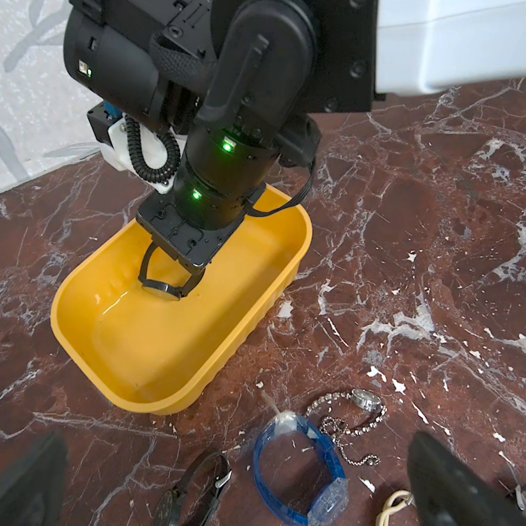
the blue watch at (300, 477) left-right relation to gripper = right
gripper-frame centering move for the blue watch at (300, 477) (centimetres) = right 5 and down 19
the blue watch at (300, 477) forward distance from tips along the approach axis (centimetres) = 11
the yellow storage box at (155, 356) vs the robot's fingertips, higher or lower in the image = higher
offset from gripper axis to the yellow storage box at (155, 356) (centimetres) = left 8 and down 15
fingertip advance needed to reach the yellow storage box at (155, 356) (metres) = 0.20
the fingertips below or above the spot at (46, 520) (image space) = above
